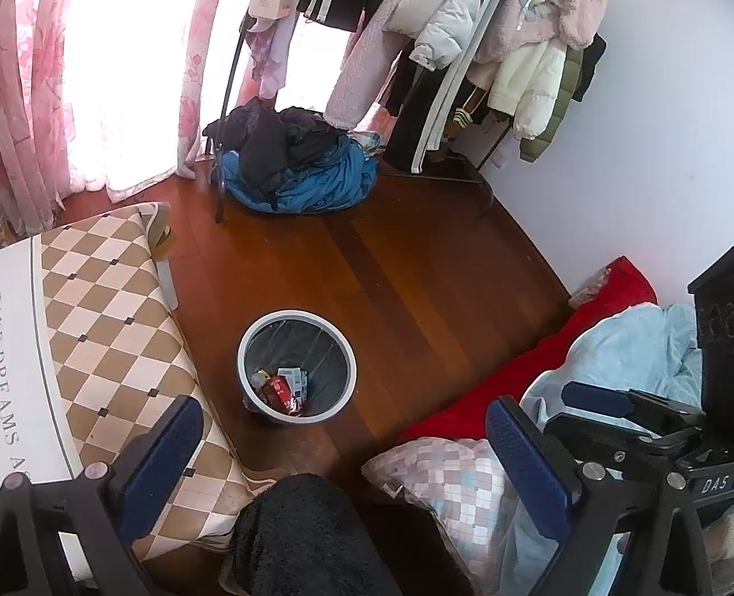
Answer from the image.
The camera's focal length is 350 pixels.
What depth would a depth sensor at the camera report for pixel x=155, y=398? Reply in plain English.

379 mm, roughly.

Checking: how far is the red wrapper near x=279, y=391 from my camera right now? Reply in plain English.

I'd estimate 745 mm.

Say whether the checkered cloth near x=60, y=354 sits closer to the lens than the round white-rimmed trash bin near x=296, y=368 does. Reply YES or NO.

YES

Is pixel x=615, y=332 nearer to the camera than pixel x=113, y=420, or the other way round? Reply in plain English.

Looks like pixel x=113, y=420.

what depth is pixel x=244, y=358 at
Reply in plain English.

Depth: 635 mm.

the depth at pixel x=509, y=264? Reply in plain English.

The depth is 1640 mm.

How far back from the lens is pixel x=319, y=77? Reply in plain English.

Roughly 1224 mm from the viewpoint.

